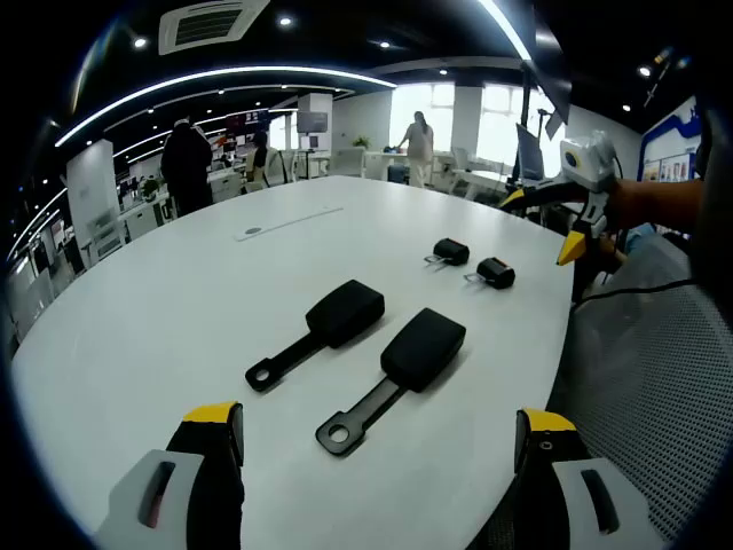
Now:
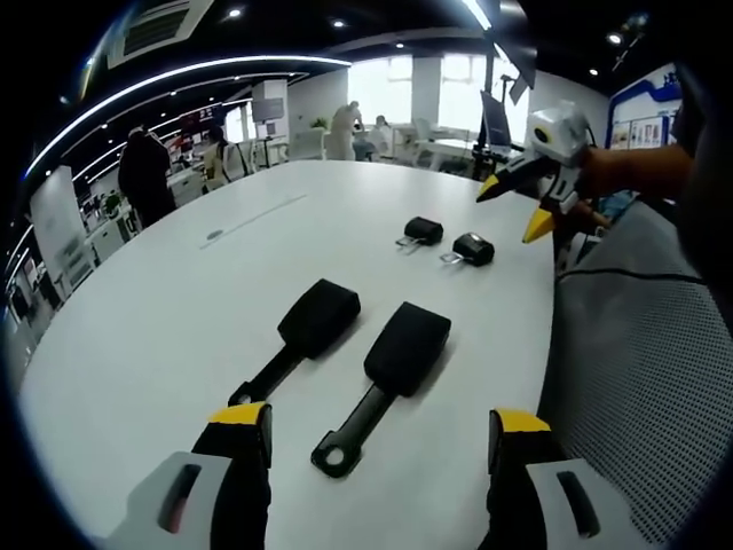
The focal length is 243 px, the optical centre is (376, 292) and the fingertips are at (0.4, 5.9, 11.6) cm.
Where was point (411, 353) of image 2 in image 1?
[426, 350]
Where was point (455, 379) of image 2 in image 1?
[465, 382]
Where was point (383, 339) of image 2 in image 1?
[401, 337]
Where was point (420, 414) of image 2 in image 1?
[429, 408]
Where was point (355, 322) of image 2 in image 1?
[378, 322]
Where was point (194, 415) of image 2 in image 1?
[203, 394]
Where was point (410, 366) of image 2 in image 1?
[423, 364]
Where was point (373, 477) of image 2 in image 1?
[375, 459]
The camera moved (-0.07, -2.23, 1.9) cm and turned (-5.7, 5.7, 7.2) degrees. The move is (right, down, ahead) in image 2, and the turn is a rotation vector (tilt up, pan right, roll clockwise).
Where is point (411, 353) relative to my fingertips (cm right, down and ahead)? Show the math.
In image 1: (426, 350)
Lens distortion: small
Without the rotation = (426, 350) rotated by (5.7, -5.7, -7.2) degrees = (406, 319)
Disparity in y = 319 - 353 = -34 px
Pixels from centre = 319 - 292 = 27 px
Depth = (focal length × move down - pixels from centre × move ahead) / disparity = (243 × (-2.23) - 27 × 1.9) / (-34) = (-541.89 - 51.3) / (-34) = -593.19 / (-34) = 17.4 cm
Right of the camera ≈ 2.6 cm
Down from the camera ≈ 4.5 cm
Offset = (right, down, depth) - fingertips = (2.6, 4.5, 17.4) - (0.4, 5.9, 11.6) = (2.2, -1.4, 5.8) cm
Between the fingers? no
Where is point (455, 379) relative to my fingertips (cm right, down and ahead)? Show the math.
In image 1: (465, 382)
Lens distortion: small
Without the rotation = (465, 382) rotated by (5.7, -5.7, -7.2) degrees = (445, 344)
Disparity in y = 344 - 379 = -35 px
Pixels from centre = 344 - 292 = 52 px
Depth = (focal length × move down - pixels from centre × move ahead) / disparity = (243 × (-2.23) - 52 × 1.9) / (-35) = (-541.89 - 98.8) / (-35) = -640.69 / (-35) = 18.3 cm
Right of the camera ≈ 6.4 cm
Down from the camera ≈ 7.2 cm
Offset = (right, down, depth) - fingertips = (6.4, 7.2, 18.3) - (0.4, 5.9, 11.6) = (6.0, 1.3, 6.7) cm
Between the fingers? no
